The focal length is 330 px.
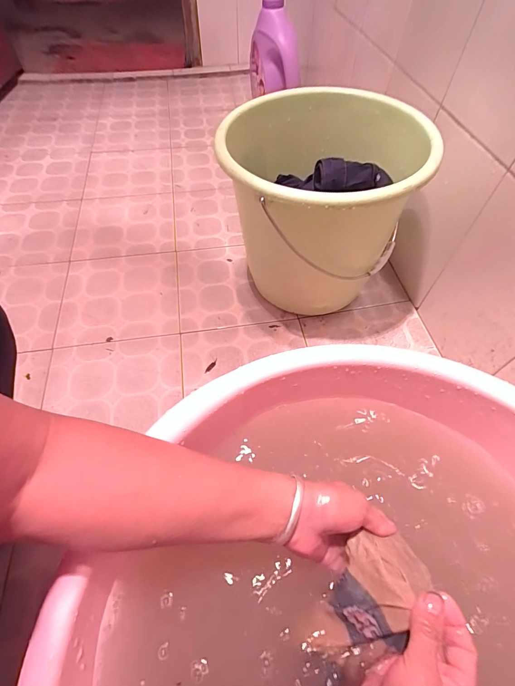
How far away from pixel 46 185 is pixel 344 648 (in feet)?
3.809

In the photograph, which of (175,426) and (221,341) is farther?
(221,341)

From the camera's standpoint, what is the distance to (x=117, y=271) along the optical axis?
768 mm

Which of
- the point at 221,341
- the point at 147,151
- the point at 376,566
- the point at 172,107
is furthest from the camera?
the point at 172,107

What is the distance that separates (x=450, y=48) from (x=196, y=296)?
75.2 centimetres

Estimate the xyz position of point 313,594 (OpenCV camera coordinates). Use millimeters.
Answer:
(55, 246, 327)

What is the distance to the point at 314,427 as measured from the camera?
42.5 centimetres

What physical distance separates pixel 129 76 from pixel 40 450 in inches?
62.95

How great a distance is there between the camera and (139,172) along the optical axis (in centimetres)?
98.4

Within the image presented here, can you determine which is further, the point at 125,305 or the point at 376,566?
the point at 125,305

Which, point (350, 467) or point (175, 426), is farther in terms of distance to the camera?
point (350, 467)

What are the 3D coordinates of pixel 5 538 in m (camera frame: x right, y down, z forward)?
(-0.169, 0.131, 0.225)

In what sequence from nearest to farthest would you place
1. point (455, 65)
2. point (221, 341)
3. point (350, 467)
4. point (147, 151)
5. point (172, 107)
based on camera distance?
point (350, 467) < point (221, 341) < point (455, 65) < point (147, 151) < point (172, 107)

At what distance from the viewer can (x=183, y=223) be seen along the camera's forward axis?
0.868 metres

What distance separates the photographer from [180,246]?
0.817 meters

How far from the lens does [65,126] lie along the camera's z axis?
109.0 cm

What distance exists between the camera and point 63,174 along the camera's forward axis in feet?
3.149

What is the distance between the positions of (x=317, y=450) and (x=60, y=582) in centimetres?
28.1

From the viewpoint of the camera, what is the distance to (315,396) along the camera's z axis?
0.435 m

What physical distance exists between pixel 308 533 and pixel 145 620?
0.575 ft

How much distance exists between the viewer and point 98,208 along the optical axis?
888mm

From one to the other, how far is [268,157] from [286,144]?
3.9 centimetres

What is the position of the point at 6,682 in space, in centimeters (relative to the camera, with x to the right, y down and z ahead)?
(-29.6, 40.0, 39.4)
